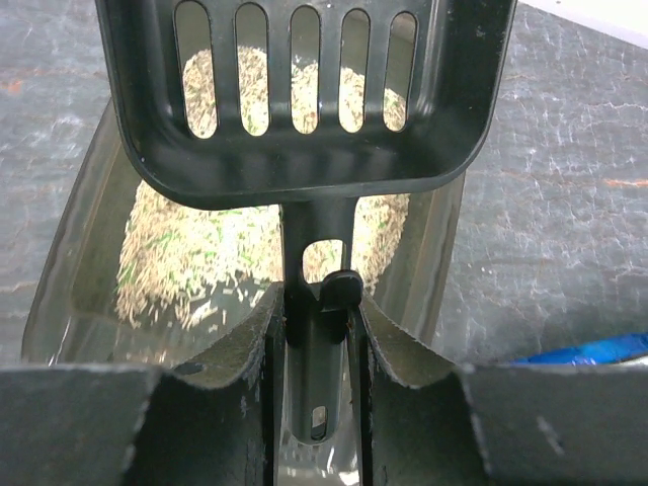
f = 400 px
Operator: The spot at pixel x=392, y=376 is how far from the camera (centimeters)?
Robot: The spot at pixel x=392, y=376 is at a depth of 6.6 centimeters.
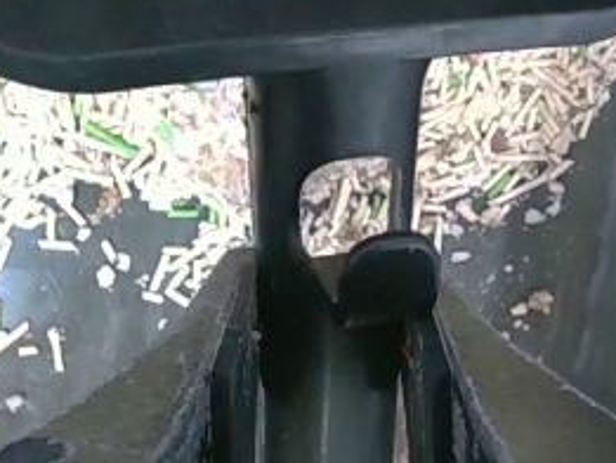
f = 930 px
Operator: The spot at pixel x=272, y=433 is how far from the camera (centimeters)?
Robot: The spot at pixel x=272, y=433 is at a depth of 13.8 centimeters.
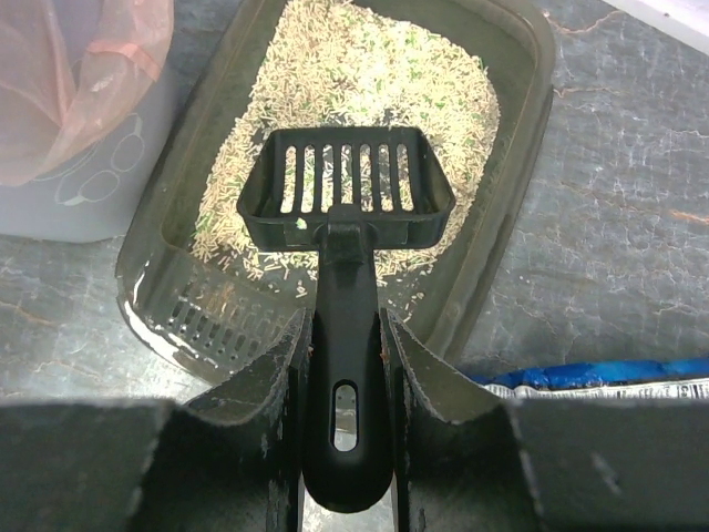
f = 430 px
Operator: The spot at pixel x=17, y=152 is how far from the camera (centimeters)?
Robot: The spot at pixel x=17, y=152 is at a depth of 17.5 centimeters.
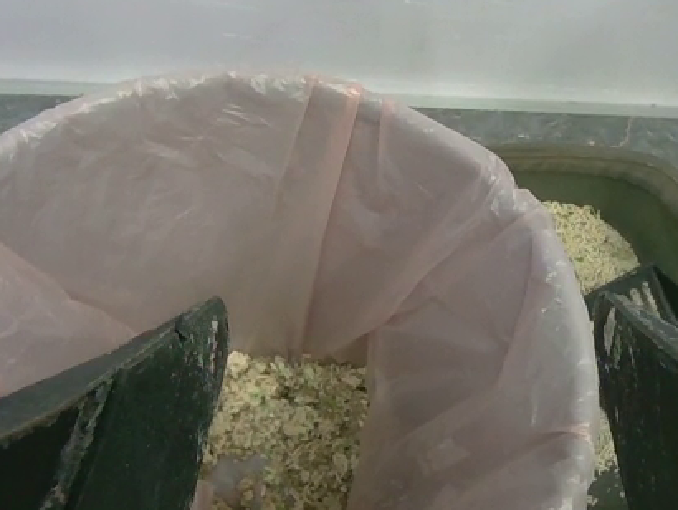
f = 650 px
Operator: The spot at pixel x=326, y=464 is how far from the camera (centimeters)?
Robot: The spot at pixel x=326, y=464 is at a depth of 44.3 centimeters.
